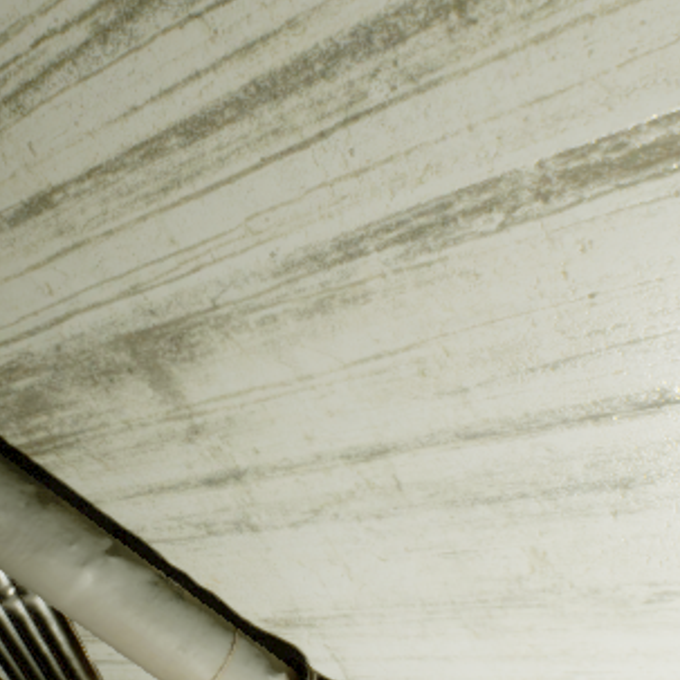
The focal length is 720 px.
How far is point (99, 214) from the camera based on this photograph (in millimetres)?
1409

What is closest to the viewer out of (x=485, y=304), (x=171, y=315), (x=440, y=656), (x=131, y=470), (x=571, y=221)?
(x=571, y=221)

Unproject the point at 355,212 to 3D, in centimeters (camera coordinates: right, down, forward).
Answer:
(1, -21, 132)

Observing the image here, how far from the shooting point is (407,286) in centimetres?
138

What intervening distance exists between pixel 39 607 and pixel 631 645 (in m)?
1.62

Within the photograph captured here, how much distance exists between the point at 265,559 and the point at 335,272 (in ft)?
2.85

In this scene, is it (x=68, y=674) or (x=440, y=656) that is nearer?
(x=440, y=656)

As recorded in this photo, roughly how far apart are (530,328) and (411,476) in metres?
0.42

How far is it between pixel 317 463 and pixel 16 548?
0.79 metres

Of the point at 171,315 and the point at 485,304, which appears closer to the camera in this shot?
the point at 485,304

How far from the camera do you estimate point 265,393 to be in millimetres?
1564

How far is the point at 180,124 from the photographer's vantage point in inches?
50.9

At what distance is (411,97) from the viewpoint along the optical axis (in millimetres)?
1215

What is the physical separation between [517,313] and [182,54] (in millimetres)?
709

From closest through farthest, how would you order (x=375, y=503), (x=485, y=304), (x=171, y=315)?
1. (x=485, y=304)
2. (x=171, y=315)
3. (x=375, y=503)

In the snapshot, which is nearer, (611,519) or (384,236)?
(384,236)

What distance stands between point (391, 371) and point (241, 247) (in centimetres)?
38

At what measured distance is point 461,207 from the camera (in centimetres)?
129

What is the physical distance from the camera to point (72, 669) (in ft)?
7.06

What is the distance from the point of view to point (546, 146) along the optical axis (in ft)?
4.01

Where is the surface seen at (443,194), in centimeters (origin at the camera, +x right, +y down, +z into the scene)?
(15, -22, 128)

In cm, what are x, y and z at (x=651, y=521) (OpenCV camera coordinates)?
(61, 38, 155)

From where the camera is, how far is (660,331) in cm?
134
